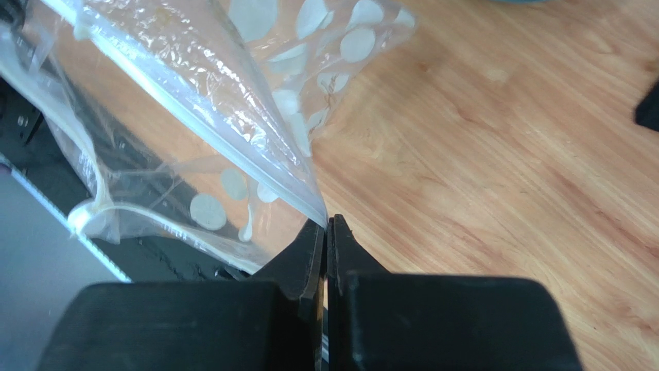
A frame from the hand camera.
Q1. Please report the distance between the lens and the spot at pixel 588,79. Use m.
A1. 0.288m.

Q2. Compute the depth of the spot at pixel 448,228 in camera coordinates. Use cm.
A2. 33.1cm.

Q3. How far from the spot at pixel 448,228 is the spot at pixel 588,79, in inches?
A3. 7.1in.

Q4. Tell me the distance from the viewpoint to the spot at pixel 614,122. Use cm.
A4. 28.8cm.

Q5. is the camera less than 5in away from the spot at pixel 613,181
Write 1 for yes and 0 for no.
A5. 0

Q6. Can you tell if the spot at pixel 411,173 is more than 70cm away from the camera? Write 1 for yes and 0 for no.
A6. 0

